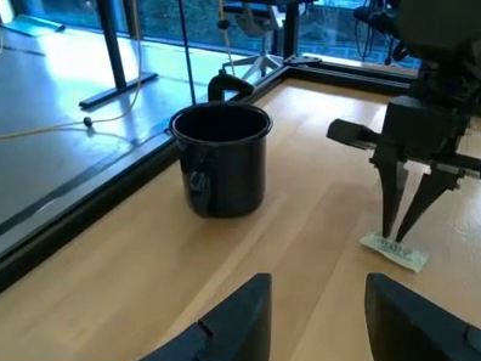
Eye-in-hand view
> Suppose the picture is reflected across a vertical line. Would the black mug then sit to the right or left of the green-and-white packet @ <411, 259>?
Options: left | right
right
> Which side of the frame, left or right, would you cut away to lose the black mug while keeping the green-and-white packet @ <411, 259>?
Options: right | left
left
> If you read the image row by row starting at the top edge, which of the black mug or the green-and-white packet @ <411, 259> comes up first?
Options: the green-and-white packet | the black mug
the black mug
